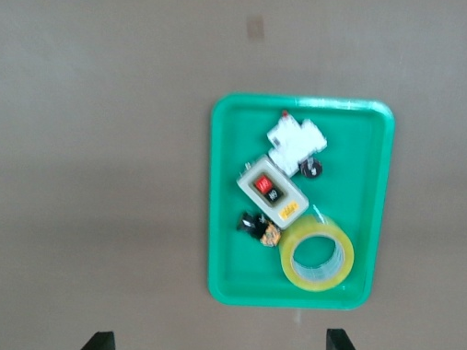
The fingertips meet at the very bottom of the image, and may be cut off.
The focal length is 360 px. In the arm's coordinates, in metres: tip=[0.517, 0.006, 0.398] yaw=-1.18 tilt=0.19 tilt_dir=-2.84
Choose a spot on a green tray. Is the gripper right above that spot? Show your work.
Green tray: at (245, 274)
Spot straight below the gripper: (241, 176)
Offset right in the image ≈ 0.001 m
Offset up in the image ≈ -0.176 m
Image right, in the arm's axes = (cos(yaw), sin(yaw)) = (cos(-1.18), sin(-1.18)) = (0.381, -0.925)
Image up, in the arm's axes = (-sin(yaw), cos(yaw)) = (0.925, 0.381)
Move = offset right × image right + offset up × image up = 0.001 × (0.381, -0.925) + (-0.176) × (0.925, 0.381) = (-0.162, -0.068) m
New position = tip + move = (0.517, 0.006) + (-0.162, -0.068) = (0.355, -0.062) m
Distance to move = √((-0.162)² + (-0.068)²) = 0.176 m
Lined up (within 0.02 m)? 0.176 ≥ 0.02, so no
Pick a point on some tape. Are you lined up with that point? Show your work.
Tape: at (325, 276)
Spot straight below the gripper: (241, 176)
Offset right in the image ≈ 0.128 m
Offset up in the image ≈ -0.165 m
Image right, in the arm's axes = (cos(yaw), sin(yaw)) = (cos(-1.18), sin(-1.18)) = (0.381, -0.925)
Image up, in the arm's axes = (-sin(yaw), cos(yaw)) = (0.925, 0.381)
Move = offset right × image right + offset up × image up = 0.128 × (0.381, -0.925) + (-0.165) × (0.925, 0.381) = (-0.104, -0.181) m
New position = tip + move = (0.517, 0.006) + (-0.104, -0.181) = (0.413, -0.175) m
Distance to move = √((-0.104)² + (-0.181)²) = 0.209 m
Lined up (within 0.02 m)? 0.209 ≥ 0.02, so no
